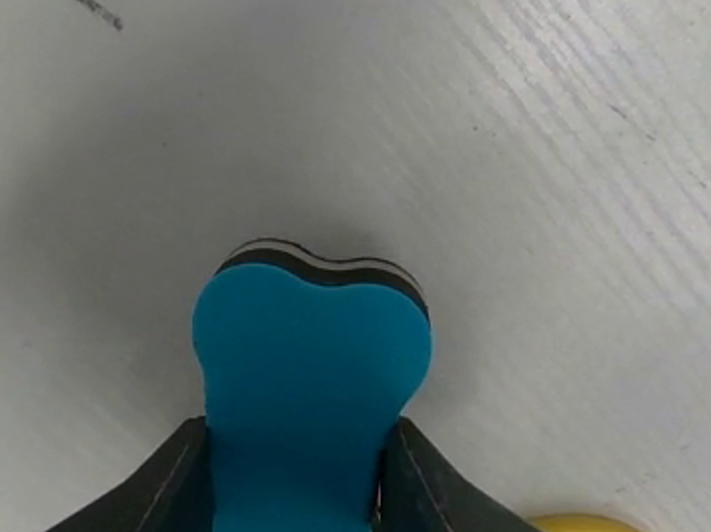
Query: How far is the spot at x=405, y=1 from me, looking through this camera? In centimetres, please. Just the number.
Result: 14.2
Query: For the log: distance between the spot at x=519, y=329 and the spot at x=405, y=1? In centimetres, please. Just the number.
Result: 6.5
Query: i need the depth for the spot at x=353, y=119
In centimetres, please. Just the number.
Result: 14.8
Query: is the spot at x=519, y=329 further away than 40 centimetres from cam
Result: no
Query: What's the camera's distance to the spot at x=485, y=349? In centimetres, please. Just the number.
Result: 16.0
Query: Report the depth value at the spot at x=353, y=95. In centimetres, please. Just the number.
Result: 14.7
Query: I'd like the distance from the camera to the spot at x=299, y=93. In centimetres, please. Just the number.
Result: 14.7
